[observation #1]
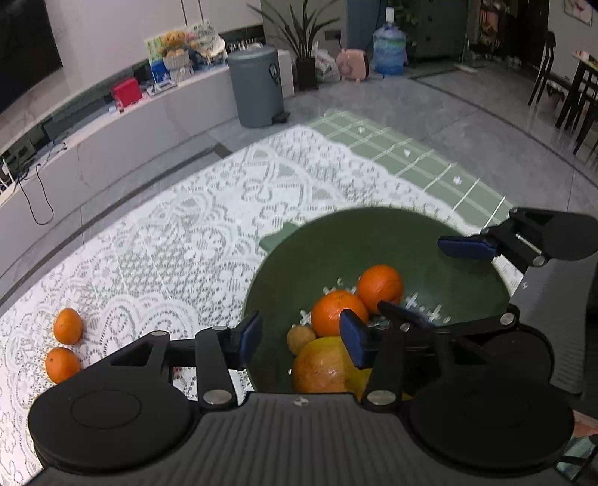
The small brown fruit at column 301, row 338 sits 22 cm from the camera.
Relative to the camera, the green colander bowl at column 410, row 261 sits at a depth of 25 cm.
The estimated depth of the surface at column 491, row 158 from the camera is 110 cm.
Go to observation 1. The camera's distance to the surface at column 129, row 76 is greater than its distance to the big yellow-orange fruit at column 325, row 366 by 94 cm.
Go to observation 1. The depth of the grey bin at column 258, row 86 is 117 cm.
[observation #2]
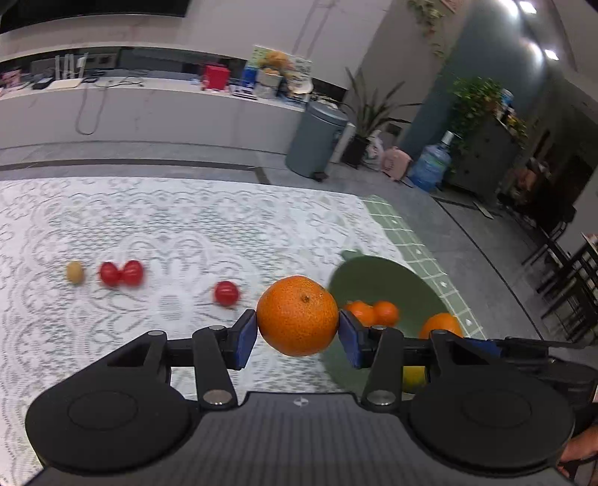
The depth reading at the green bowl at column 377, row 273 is 38 cm.
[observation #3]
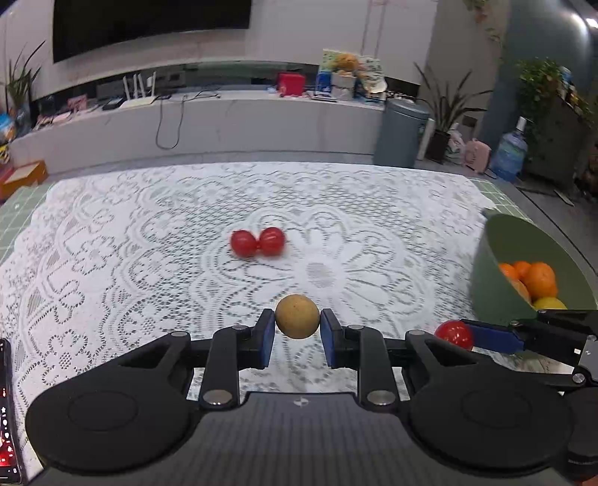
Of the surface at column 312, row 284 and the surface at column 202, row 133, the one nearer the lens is the surface at column 312, row 284.
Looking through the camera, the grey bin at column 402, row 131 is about 134 cm away.
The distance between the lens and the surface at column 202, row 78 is 139 cm.
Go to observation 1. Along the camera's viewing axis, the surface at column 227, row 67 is 123 cm out.
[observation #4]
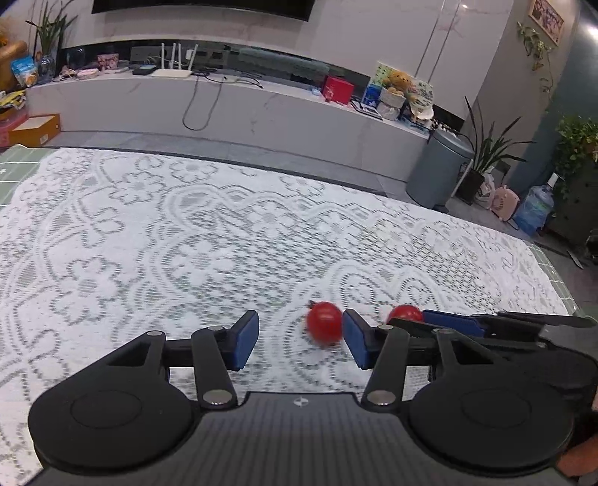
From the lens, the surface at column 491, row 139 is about 147 cm away.
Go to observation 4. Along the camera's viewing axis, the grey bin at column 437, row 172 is 128 cm out.
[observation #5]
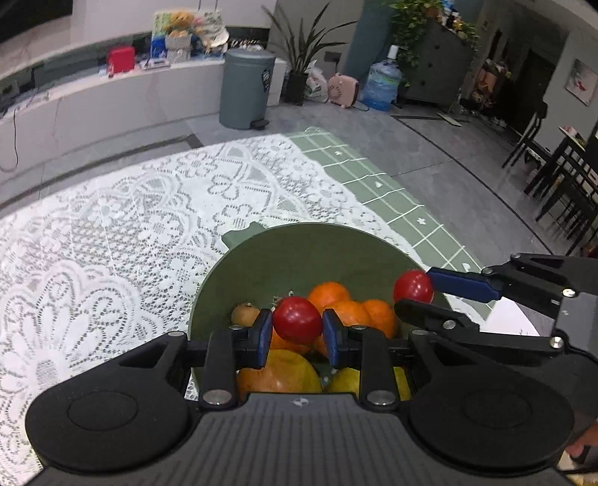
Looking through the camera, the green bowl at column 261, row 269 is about 23 cm away.
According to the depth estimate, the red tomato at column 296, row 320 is 14 cm from the camera.
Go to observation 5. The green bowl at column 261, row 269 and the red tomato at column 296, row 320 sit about 9 cm from each other.
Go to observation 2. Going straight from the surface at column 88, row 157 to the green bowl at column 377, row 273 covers 141 cm.
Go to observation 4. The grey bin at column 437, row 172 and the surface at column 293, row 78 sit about 95 cm from each other.
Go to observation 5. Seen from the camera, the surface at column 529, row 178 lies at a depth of 223 cm.
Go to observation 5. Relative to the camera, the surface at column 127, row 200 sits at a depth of 31 cm.
